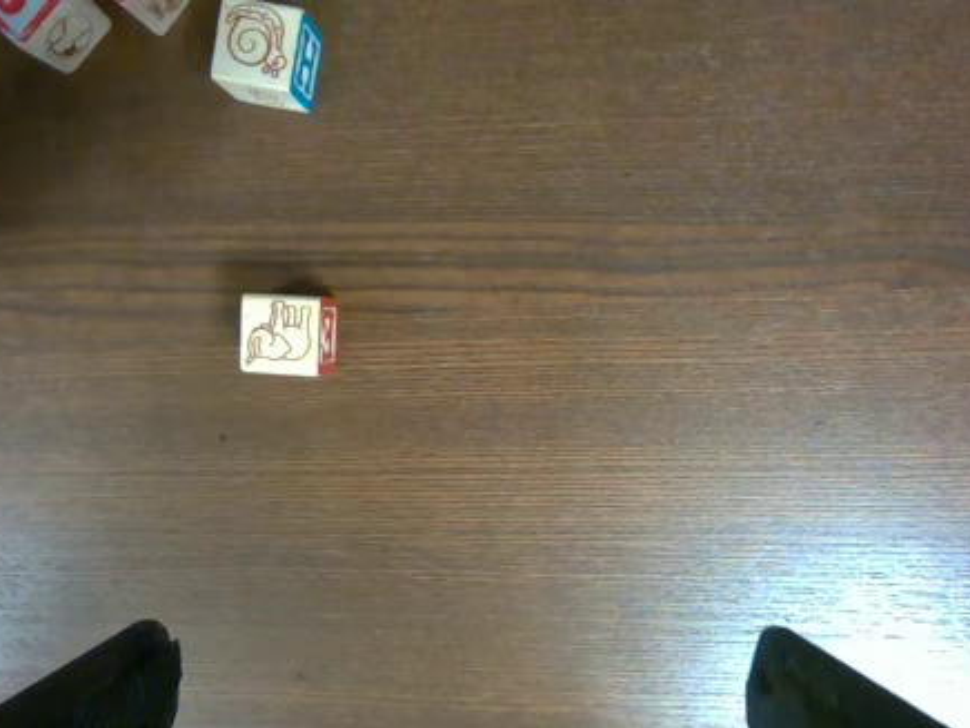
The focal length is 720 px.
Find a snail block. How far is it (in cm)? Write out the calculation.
Pixel: (270, 45)
Opposite edges: (217, 46), (322, 64)
Size in the image = √((322 - 217)² + (64 - 46)²) = 107 px
Physical size ≈ 4.0 cm
Depth = focal length × physical size / size in the image = 720 × 4.0 / 107 = 26.9 cm
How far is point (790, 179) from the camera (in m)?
0.28
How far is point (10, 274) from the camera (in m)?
0.31
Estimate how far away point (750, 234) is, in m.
0.29
